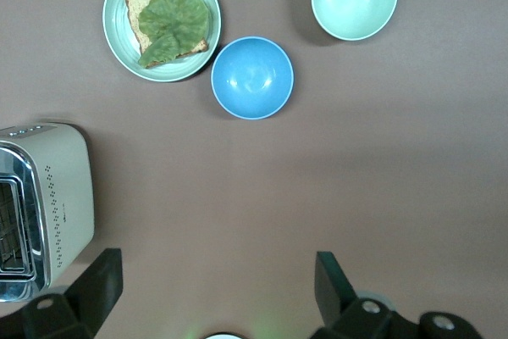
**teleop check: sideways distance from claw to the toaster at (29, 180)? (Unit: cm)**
Just about 28.2 centimetres left.

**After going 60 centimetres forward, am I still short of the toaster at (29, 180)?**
no

